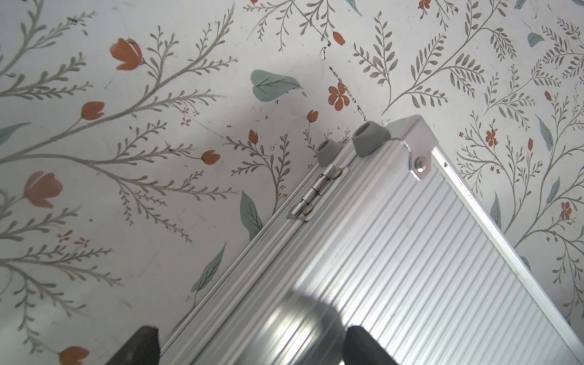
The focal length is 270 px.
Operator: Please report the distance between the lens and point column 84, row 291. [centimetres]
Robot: approx. 11.8 cm
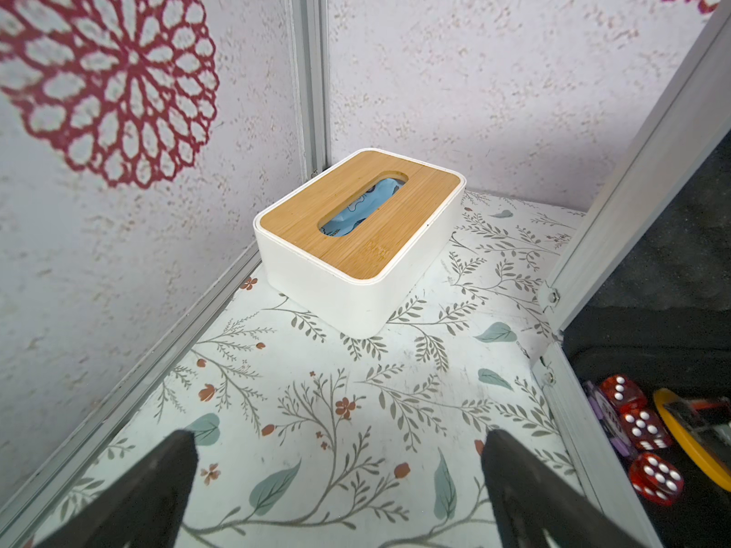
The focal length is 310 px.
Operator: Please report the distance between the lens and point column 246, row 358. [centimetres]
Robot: approx. 22.5 cm
